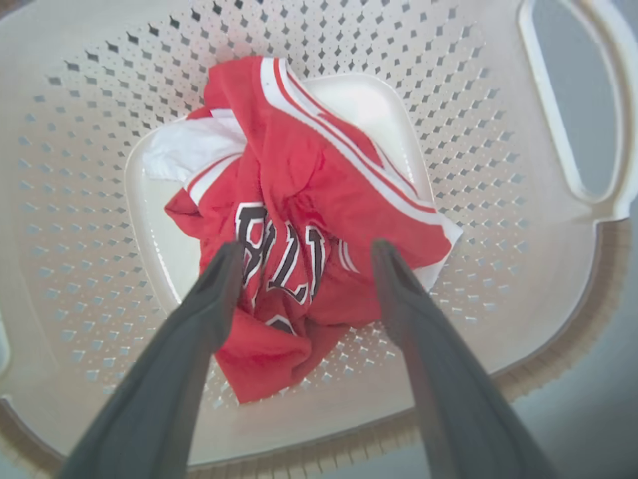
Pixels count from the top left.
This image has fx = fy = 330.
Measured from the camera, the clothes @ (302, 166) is seventeen centimetres away.
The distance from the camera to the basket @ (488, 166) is twenty centimetres.
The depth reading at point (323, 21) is twenty-one centimetres.
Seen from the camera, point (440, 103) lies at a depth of twenty-three centimetres.
